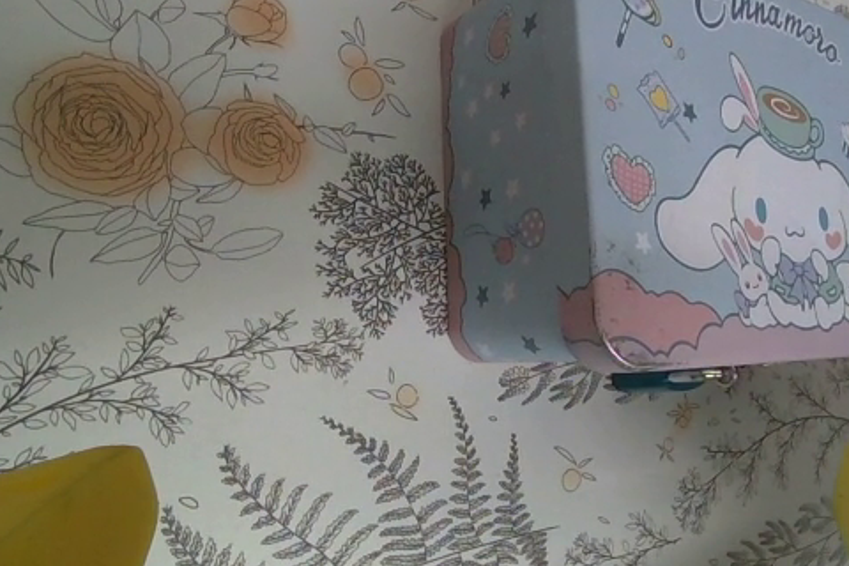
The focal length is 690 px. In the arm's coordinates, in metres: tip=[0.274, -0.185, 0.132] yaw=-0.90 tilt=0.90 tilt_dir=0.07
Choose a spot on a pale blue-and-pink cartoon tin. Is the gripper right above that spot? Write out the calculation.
Pale blue-and-pink cartoon tin: at (678, 175)
Where the gripper would land: (246, 437)
Error right in the image ≈ 0.093 m
Error up in the image ≈ 0.069 m
Image right, in the arm's axes = (cos(yaw), sin(yaw)) = (cos(-0.90), sin(-0.90)) = (0.622, -0.783)
Image up, in the arm's axes = (-sin(yaw), cos(yaw)) = (0.783, 0.622)
Move = error right * image right + error up * image up = 0.093 * (0.622, -0.783) + 0.069 * (0.783, 0.622) = (0.112, -0.030) m
Target = tip + move = (0.274, -0.185) + (0.112, -0.030) = (0.386, -0.215) m
Distance to move = sqrt(0.112^2 + (-0.030)^2) = 0.116 m
Lined up (within 0.02 m)? 0.116 >= 0.02, so no
